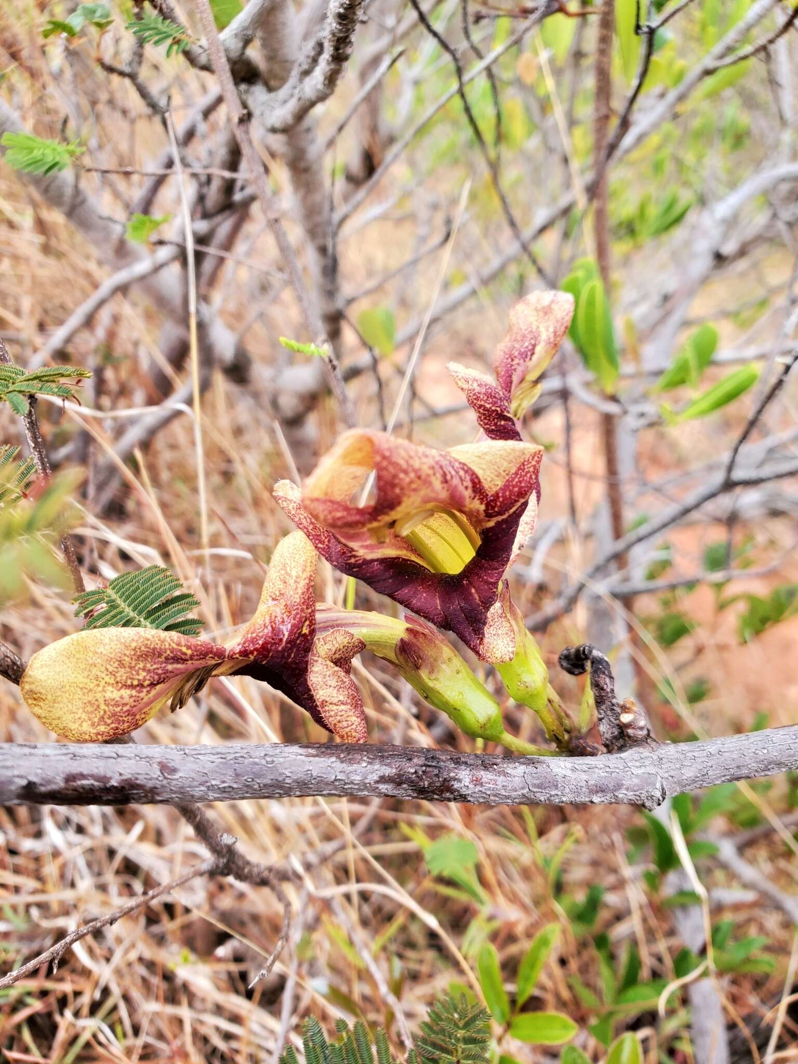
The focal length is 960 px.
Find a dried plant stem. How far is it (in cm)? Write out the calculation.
Pixel: (191, 340)
Edges: (169, 116), (208, 560)
Apparent size = sqrt((208 - 169)^2 + (560 - 116)^2) = 446 px
Physical size ≈ 13.5 cm
Depth = focal length * physical size / apparent size = 960 * 13.5 / 446 = 29.1 cm
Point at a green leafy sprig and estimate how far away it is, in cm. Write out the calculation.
Pixel: (141, 602)
Edges: (75, 600), (198, 603)
Apparent size = sqrt((198 - 75)^2 + (603 - 600)^2) = 123 px
Physical size ≈ 2.4 cm
Depth = focal length * physical size / apparent size = 960 * 2.4 / 123 = 18.7 cm
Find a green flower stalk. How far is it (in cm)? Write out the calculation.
Pixel: (533, 679)
Edges: (501, 589), (561, 749)
Apparent size = sqrt((561 - 501)^2 + (749 - 589)^2) = 171 px
Physical size ≈ 3.7 cm
Depth = focal length * physical size / apparent size = 960 * 3.7 / 171 = 20.8 cm
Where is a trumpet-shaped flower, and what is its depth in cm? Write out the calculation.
Pixel: (186, 663)
Edges: (24, 692), (359, 640)
Apparent size = sqrt((359 - 24)^2 + (692 - 640)^2) = 339 px
Physical size ≈ 5.9 cm
Depth = focal length * physical size / apparent size = 960 * 5.9 / 339 = 16.7 cm
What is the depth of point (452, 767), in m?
0.177
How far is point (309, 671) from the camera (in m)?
0.182
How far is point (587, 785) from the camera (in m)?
0.181
